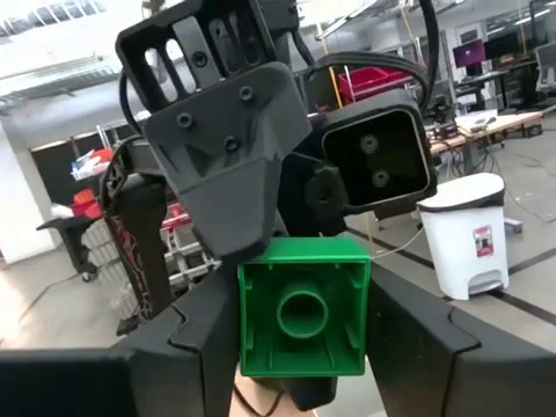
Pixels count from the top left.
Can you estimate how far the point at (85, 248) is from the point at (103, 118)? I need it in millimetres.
2406 millimetres
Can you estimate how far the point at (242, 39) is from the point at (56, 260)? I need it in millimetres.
5711 millimetres
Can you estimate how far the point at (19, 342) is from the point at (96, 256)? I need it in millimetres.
1365 millimetres
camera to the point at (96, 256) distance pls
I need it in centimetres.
264 centimetres
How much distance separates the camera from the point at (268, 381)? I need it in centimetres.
58 centimetres
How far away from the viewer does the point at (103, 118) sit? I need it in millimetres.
4516 millimetres
